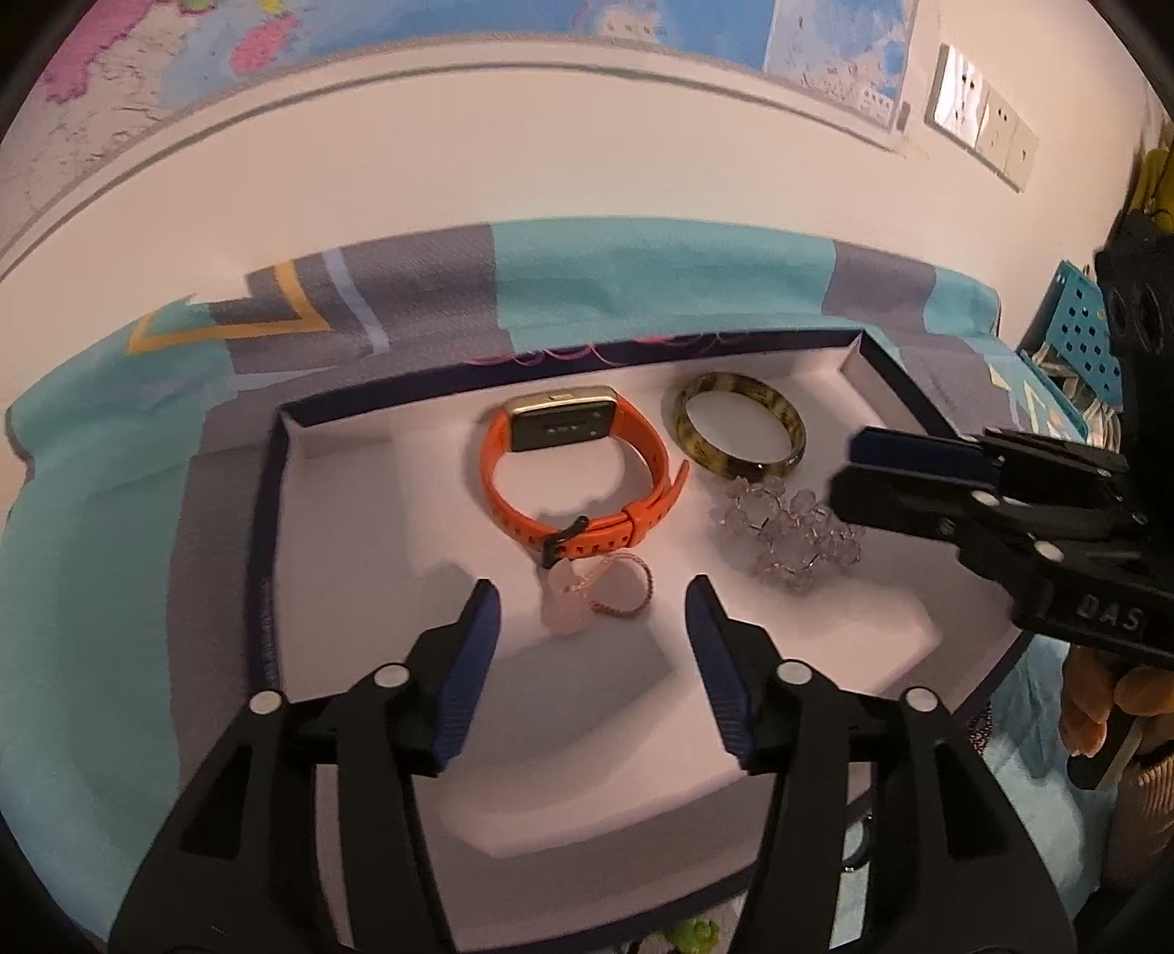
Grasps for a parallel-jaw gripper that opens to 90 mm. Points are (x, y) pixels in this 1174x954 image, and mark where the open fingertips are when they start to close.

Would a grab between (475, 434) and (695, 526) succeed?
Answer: Yes

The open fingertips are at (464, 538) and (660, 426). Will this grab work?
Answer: Yes

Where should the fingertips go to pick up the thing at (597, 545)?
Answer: [[461, 467], [705, 496]]

